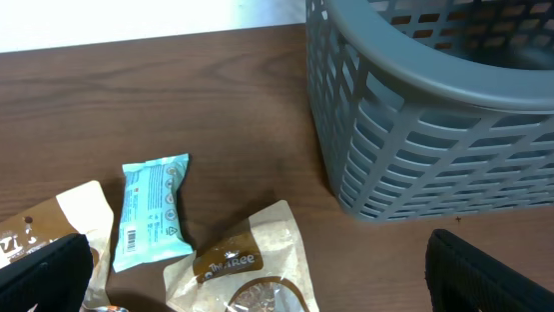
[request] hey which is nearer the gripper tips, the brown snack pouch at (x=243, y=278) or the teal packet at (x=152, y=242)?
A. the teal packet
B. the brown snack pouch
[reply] B
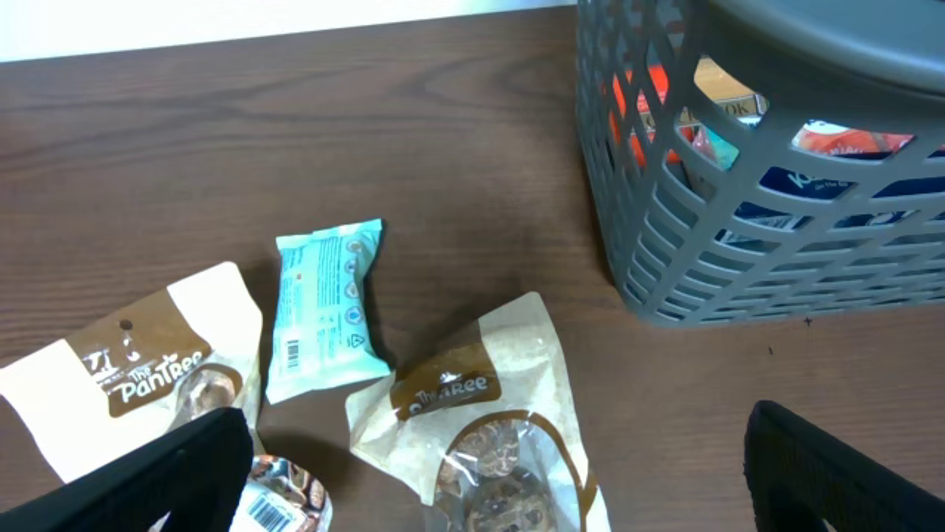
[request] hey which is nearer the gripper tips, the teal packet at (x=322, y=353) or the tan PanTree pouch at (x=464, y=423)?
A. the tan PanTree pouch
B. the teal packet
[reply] A
